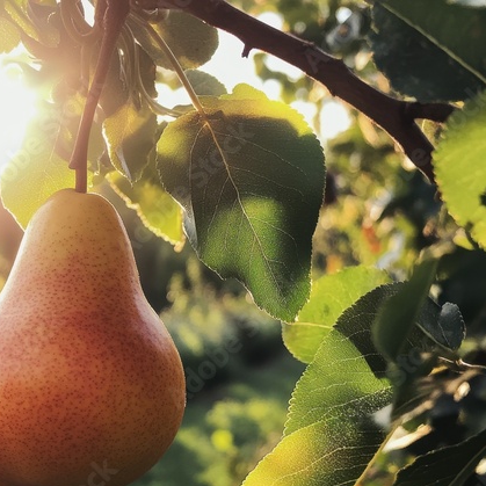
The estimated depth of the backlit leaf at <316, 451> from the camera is 12.4 inches.
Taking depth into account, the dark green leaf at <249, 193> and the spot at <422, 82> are 4.2 inches apart.
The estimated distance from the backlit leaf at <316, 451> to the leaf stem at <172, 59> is 5.3 inches.
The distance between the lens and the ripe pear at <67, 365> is 13.0 inches.
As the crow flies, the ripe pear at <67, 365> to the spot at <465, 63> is 5.5 inches.
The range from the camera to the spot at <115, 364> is 13.3 inches.
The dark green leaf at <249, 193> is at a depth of 14.6 inches.
